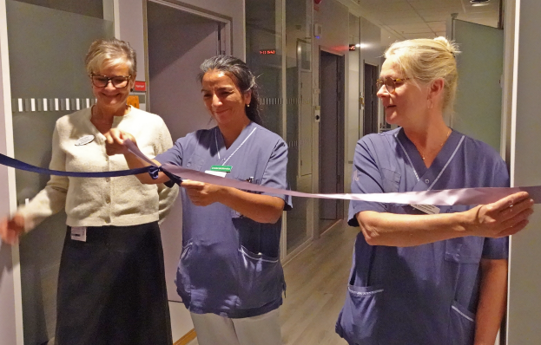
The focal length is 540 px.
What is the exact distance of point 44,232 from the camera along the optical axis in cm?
228

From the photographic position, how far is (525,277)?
1152 mm

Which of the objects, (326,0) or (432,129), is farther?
(326,0)

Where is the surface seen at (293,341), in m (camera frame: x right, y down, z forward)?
(0.14, 1.08, 3.45)

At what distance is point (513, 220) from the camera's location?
44.0 inches

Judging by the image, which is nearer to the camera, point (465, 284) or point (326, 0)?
point (465, 284)

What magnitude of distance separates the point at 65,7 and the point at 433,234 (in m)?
1.96

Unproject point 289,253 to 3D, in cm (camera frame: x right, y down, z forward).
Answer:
(19, 80, 537)

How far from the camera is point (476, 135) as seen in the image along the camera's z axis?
3.16 m

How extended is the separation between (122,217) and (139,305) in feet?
1.42

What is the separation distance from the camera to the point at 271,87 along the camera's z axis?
16.1ft

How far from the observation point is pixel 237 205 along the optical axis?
1763mm

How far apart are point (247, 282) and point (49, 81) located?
1.18 m

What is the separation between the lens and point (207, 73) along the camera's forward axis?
1970 millimetres

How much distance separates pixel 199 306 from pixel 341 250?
387 cm

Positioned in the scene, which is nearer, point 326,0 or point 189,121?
point 189,121

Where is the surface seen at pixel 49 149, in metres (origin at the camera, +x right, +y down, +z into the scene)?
(-0.91, -0.09, 2.22)

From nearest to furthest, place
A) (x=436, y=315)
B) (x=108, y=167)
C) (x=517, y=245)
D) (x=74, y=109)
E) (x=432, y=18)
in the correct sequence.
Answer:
(x=517, y=245) → (x=436, y=315) → (x=108, y=167) → (x=74, y=109) → (x=432, y=18)

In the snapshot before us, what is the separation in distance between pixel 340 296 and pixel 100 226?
268cm

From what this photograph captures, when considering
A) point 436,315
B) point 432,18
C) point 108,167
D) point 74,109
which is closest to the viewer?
point 436,315

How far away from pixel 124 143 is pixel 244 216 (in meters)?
0.50

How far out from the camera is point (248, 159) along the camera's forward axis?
1.96 metres

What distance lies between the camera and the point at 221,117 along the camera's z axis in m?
1.99
